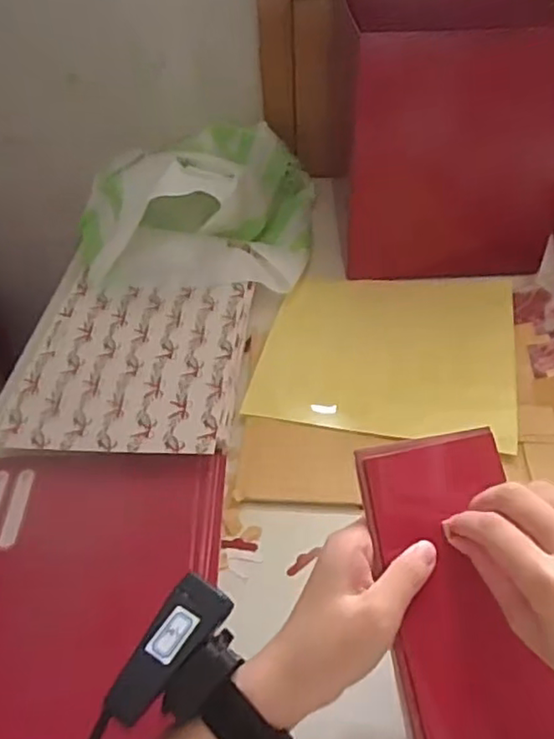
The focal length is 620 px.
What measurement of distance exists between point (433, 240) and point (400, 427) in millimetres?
339

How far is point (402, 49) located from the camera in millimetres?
715

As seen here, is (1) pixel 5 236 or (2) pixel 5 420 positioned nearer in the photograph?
(2) pixel 5 420

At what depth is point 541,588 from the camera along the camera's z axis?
0.269m

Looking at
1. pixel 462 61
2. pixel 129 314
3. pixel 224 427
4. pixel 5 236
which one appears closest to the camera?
pixel 224 427

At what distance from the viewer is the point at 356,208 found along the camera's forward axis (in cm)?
77.5

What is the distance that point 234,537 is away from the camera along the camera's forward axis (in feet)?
1.467

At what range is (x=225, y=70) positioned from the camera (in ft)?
2.438

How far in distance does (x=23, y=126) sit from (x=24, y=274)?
226mm

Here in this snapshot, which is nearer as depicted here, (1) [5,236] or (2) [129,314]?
(2) [129,314]

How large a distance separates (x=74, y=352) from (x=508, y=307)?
1.313ft

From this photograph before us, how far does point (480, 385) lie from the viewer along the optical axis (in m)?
0.530

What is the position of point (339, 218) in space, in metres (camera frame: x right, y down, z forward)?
(0.077, -0.187, 0.766)

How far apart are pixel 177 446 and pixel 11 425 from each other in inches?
5.42

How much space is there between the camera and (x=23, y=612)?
0.421 metres

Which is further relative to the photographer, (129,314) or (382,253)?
(382,253)

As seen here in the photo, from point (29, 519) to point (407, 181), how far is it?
567mm

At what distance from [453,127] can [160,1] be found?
381 millimetres

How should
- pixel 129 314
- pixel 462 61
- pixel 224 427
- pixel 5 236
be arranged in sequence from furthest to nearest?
pixel 5 236, pixel 462 61, pixel 129 314, pixel 224 427

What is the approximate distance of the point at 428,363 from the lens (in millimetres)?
564

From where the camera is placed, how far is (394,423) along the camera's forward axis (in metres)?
0.524

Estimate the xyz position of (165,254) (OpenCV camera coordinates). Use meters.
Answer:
(-0.116, -0.120, 0.647)

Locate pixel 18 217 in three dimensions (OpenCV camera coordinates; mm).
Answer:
(-406, -239, 980)
